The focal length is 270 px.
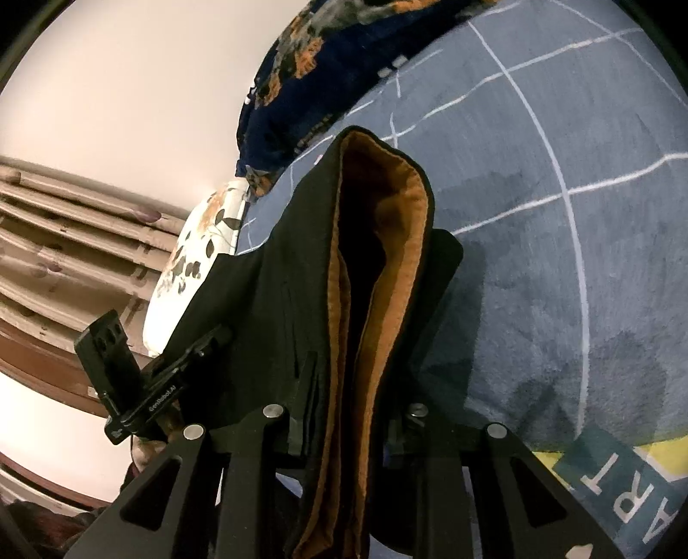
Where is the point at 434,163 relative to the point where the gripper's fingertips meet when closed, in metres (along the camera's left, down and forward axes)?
(-0.073, -0.134, 0.050)

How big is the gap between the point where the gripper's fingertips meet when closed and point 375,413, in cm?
5.0

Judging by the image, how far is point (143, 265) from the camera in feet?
2.900

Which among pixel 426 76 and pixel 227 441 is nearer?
pixel 227 441

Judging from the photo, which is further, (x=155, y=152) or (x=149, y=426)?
(x=155, y=152)

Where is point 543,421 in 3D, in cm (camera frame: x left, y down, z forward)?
(-8.9, 5.7, 8.0)

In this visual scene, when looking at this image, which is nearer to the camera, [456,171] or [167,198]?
[456,171]

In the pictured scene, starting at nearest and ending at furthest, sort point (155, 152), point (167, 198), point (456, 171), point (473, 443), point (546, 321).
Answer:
point (473, 443) < point (546, 321) < point (456, 171) < point (155, 152) < point (167, 198)

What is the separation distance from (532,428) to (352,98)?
1.233 ft

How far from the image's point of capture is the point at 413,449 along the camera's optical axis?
6.5 centimetres

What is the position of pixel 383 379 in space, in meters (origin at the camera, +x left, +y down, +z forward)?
(-0.015, 0.029, 0.084)

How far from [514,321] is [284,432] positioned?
109 mm

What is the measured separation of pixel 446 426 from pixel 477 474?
0.78 inches

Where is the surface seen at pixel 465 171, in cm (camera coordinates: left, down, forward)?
(-8.6, -8.1, 15.4)

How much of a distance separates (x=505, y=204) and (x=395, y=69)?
24.8 cm

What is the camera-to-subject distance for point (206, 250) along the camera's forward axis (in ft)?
2.095

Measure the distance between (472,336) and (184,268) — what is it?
30.44 inches

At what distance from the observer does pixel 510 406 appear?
0.309 ft

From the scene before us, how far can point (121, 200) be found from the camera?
2.742 feet

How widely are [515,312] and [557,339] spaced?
2.6 centimetres

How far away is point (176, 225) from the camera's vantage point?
949 millimetres

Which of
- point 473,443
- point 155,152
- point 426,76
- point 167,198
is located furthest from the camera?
point 167,198

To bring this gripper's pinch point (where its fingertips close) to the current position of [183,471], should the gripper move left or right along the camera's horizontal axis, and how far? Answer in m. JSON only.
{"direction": "left", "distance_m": 0.041}

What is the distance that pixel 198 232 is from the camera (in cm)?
72.0

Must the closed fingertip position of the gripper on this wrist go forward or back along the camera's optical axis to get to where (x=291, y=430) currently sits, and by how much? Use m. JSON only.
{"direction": "back", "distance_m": 0.057}

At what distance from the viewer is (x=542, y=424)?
79 millimetres

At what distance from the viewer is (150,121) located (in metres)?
0.478
